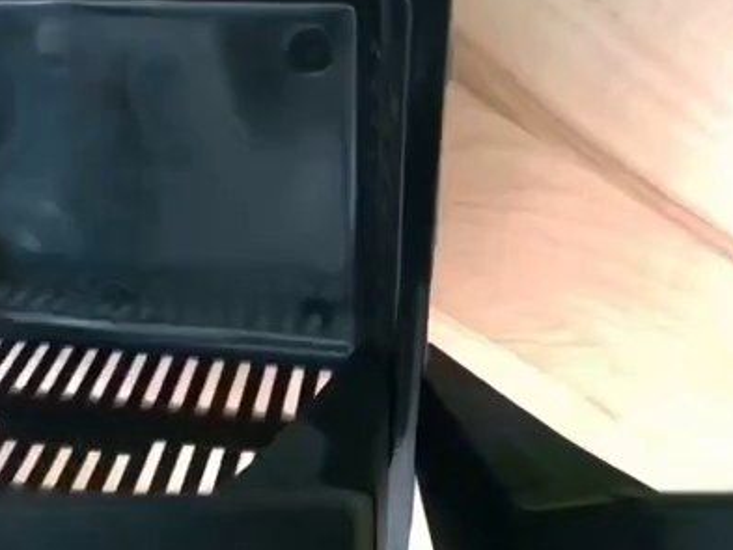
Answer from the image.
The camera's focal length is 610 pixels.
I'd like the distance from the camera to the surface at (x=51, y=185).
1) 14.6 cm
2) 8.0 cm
1
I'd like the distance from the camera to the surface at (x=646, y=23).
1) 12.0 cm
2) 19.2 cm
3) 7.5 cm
1
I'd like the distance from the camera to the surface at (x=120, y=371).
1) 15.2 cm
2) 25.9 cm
1
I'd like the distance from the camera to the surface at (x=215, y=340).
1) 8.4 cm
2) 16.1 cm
2
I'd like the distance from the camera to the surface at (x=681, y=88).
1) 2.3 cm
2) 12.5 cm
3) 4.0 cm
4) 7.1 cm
2
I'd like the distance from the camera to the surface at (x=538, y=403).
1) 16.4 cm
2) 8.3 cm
1
